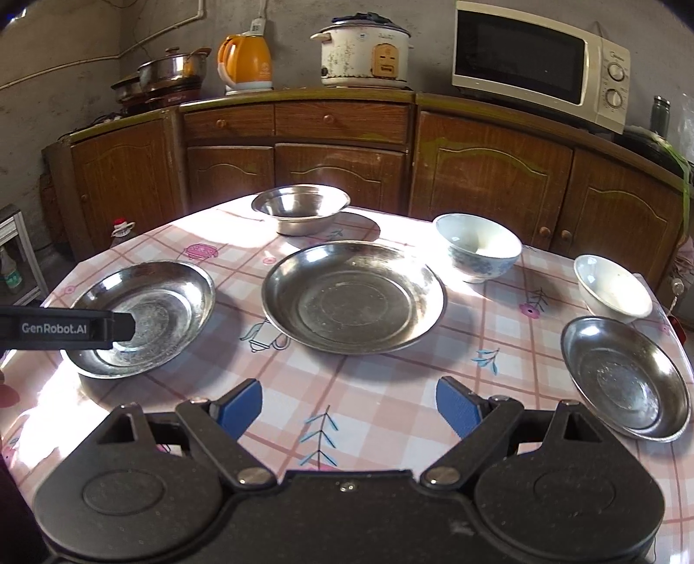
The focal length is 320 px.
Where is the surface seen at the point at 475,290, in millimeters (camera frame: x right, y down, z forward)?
(176, -20, 425)

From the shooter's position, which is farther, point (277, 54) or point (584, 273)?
point (277, 54)

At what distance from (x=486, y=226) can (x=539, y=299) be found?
0.140 metres

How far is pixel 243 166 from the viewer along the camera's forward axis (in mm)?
882

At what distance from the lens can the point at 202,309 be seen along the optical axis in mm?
353

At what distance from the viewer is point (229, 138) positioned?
85.1cm

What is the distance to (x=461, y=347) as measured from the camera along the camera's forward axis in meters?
0.337

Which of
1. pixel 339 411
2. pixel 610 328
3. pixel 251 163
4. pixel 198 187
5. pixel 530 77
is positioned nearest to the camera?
pixel 339 411

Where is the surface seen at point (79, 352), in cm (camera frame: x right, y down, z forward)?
(-30.3, 5.4, 27.0)

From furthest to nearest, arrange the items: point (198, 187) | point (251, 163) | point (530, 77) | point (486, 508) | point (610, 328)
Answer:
point (198, 187)
point (251, 163)
point (530, 77)
point (610, 328)
point (486, 508)

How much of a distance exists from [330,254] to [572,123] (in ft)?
2.386

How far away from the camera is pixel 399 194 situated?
78.2 centimetres

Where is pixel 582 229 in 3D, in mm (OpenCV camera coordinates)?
(570, -185, 618)

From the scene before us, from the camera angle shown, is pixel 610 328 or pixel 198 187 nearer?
pixel 610 328

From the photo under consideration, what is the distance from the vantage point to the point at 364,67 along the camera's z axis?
28.82 inches

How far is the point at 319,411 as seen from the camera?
0.271m

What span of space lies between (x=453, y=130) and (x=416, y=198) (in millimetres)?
198

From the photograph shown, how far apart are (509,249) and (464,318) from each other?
0.465 feet

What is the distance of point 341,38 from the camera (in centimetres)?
69.1

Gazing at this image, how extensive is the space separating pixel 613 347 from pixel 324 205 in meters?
0.525

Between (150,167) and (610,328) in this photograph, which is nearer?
(610,328)

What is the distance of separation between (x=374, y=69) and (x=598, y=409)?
0.931 meters

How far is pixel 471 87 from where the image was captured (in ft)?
2.004
